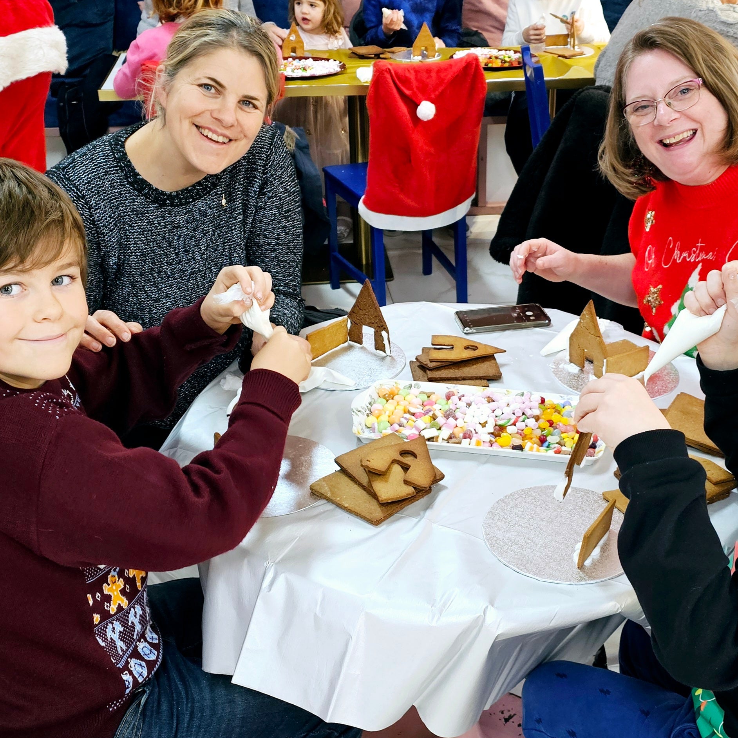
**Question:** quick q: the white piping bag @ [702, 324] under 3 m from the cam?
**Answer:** Yes

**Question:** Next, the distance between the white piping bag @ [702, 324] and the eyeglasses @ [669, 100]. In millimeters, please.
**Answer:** 475

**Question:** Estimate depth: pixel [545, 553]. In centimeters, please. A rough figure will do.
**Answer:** 163

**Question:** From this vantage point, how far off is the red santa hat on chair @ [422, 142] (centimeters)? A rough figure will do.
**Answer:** 334

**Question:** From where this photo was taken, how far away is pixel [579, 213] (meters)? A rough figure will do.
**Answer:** 2.82

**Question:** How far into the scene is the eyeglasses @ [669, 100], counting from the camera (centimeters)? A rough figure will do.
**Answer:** 200

